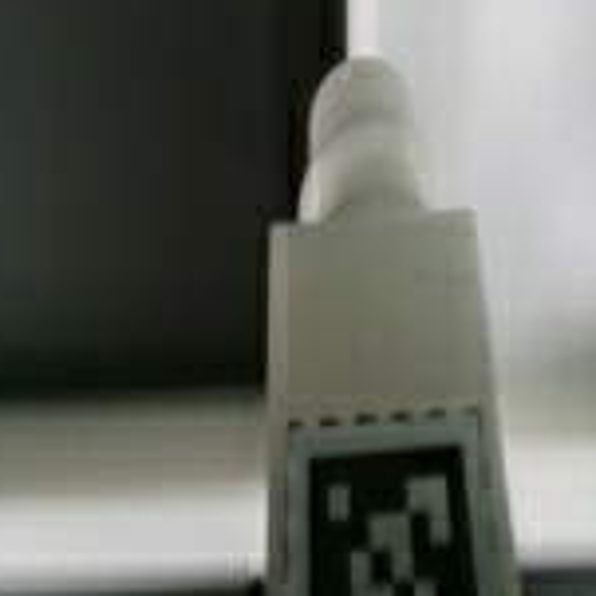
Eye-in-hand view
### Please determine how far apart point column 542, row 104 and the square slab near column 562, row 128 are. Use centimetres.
0.8 cm.

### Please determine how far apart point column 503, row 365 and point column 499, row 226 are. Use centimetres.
3.1 cm.

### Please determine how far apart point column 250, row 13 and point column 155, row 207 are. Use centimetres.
4.8 cm.

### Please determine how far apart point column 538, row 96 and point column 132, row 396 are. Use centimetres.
14.8 cm.

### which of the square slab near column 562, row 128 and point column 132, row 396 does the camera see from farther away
Point column 132, row 396.

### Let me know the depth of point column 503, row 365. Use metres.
0.213 m.

